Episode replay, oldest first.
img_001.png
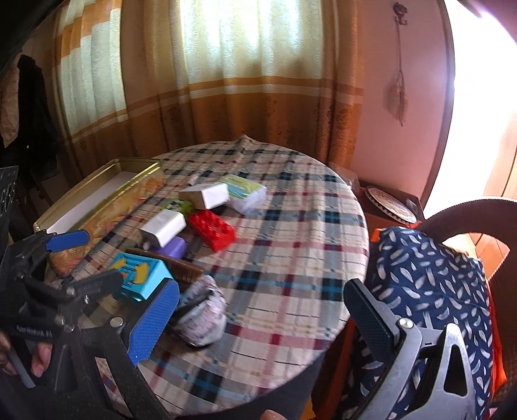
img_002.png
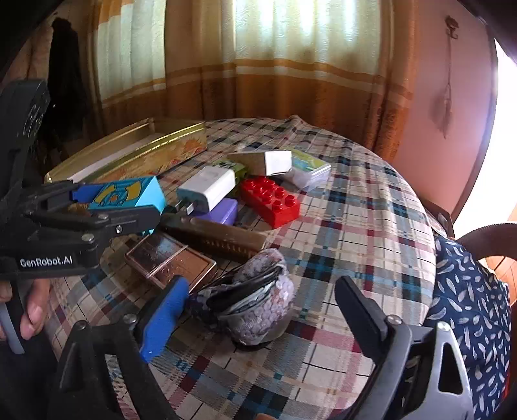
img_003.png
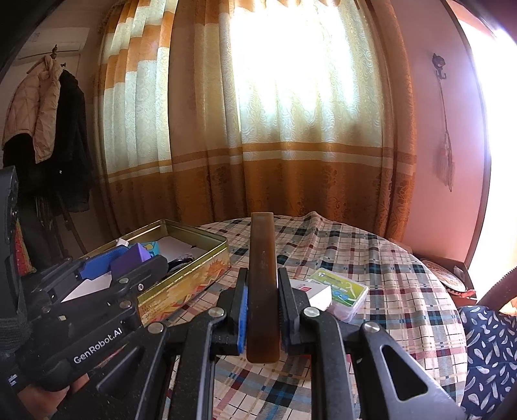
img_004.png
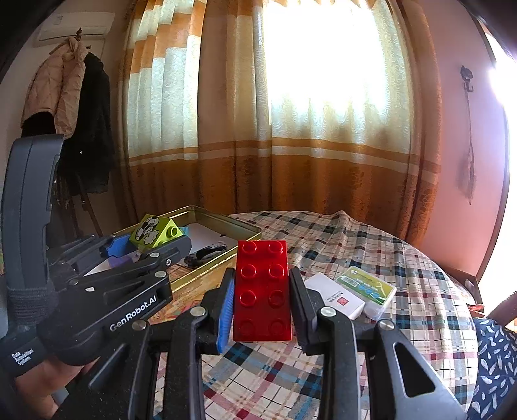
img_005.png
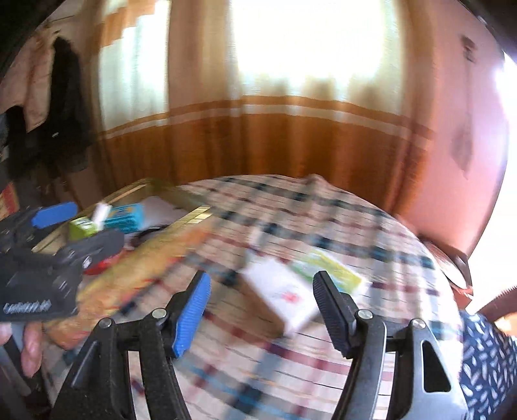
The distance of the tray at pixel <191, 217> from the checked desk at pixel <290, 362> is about 193 mm.
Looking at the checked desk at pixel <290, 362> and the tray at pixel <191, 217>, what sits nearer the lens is the checked desk.
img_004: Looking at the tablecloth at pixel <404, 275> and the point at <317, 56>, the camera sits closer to the tablecloth at pixel <404, 275>.
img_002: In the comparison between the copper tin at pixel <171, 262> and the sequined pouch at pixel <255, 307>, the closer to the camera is the sequined pouch.
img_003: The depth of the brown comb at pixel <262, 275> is 108 mm.
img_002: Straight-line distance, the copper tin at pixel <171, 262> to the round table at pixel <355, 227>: 167 mm.
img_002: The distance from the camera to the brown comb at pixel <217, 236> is 144 mm.
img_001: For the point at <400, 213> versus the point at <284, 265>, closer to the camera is the point at <284, 265>.
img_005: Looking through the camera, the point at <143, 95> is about 742 mm away.
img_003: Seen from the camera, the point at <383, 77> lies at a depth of 404 mm.
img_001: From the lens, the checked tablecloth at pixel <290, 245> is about 221 mm away.
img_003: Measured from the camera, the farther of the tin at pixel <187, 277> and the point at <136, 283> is the tin at pixel <187, 277>.
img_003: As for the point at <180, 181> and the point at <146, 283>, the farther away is the point at <180, 181>.
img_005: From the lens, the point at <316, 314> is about 177 mm away.
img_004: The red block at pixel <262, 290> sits 103 mm from the camera.
